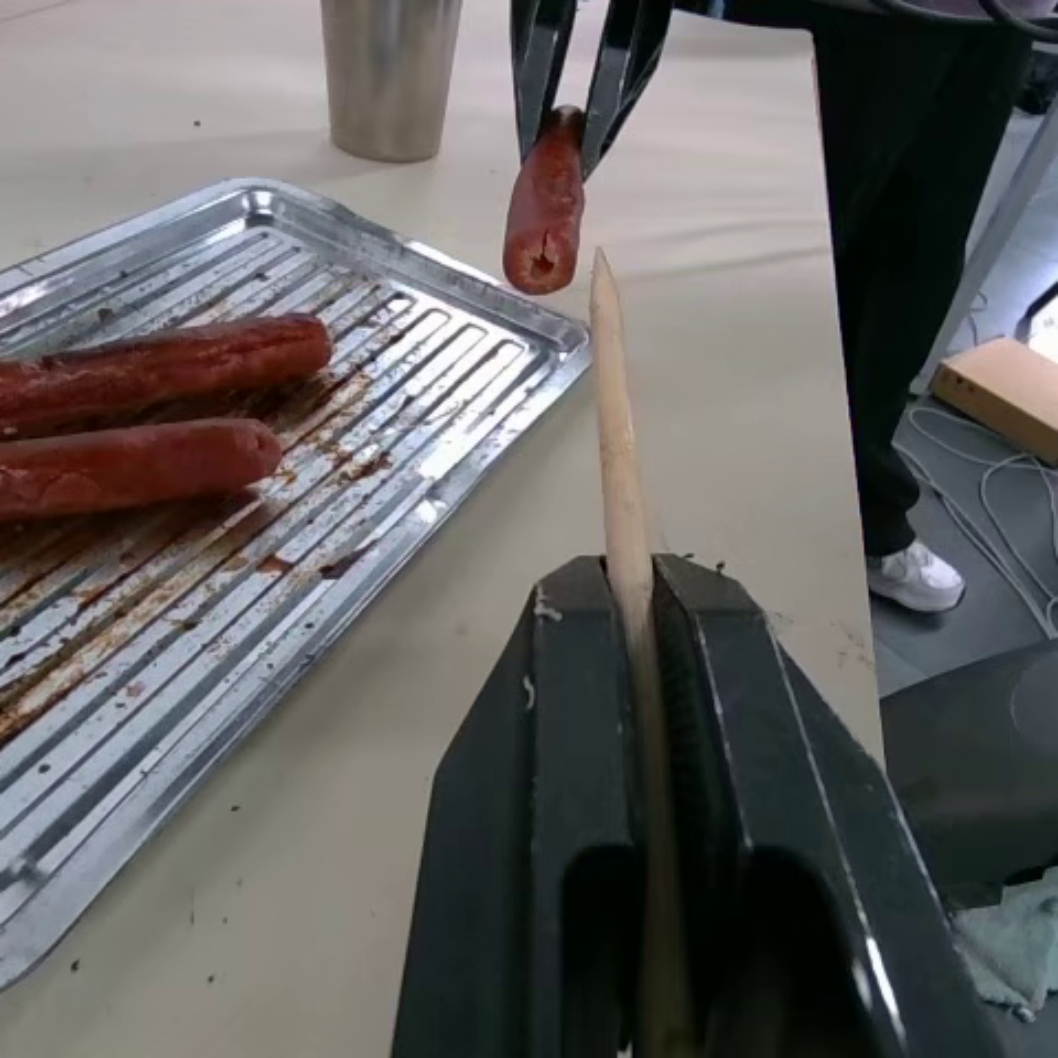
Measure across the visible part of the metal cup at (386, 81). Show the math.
Physical size ≈ 5.0 cm
Opposite edges: (327, 81), (448, 81)
Size in the image = 448 − 327 = 121 px
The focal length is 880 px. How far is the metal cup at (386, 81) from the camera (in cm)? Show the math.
Depth = focal length × physical size ÷ size in the image = 880 × 5.0 ÷ 121 = 36.4 cm
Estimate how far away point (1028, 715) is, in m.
0.362
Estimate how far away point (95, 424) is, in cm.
20.3
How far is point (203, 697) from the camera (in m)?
0.156
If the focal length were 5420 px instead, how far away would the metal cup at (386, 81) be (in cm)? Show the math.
Depth = focal length × physical size ÷ size in the image = 5420 × 5.0 ÷ 121 = 224.0 cm
